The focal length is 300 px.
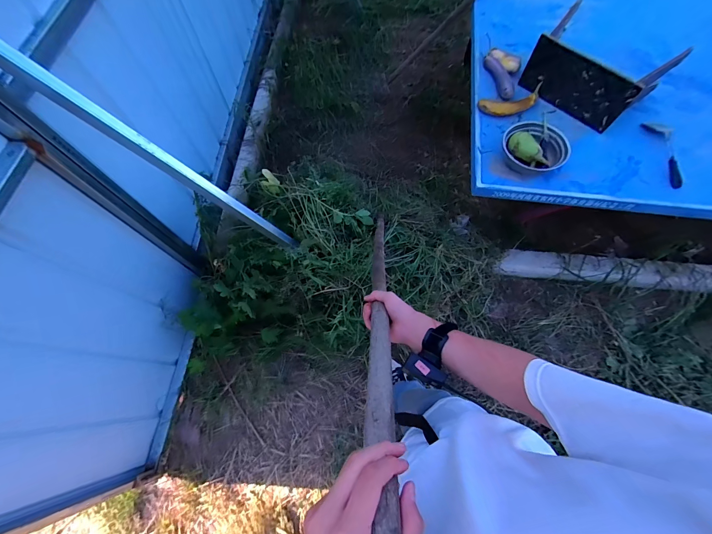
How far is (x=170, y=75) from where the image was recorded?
1.215 meters

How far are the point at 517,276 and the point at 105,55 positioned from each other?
1.789 m

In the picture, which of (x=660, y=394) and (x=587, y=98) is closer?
(x=587, y=98)

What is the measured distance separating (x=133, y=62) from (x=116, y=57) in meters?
0.077

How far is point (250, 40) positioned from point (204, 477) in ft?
7.488

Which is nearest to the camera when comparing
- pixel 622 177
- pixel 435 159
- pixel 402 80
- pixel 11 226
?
pixel 11 226

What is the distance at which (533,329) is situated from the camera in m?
1.358

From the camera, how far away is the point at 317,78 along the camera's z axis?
6.013ft

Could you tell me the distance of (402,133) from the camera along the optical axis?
6.190 ft

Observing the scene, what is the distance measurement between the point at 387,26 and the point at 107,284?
222.9 cm

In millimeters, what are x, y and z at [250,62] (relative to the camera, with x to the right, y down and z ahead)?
(-627, -1213, 1795)

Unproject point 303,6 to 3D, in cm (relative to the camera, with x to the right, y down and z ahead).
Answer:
(-35.1, -175.4, 203.7)

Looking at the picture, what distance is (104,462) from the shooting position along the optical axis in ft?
3.449

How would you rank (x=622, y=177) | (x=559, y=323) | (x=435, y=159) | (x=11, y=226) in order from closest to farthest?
(x=11, y=226) < (x=622, y=177) < (x=559, y=323) < (x=435, y=159)

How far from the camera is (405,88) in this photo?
1976mm

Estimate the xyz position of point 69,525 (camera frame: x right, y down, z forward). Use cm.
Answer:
(-117.0, 105.8, 123.8)

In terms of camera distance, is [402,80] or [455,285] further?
[402,80]

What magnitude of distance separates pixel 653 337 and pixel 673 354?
87mm

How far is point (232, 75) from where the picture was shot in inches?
64.28

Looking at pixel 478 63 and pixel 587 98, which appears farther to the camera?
pixel 478 63

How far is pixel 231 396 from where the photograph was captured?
4.433ft

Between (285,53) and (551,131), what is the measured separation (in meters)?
1.707

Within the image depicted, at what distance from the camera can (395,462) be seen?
269 millimetres
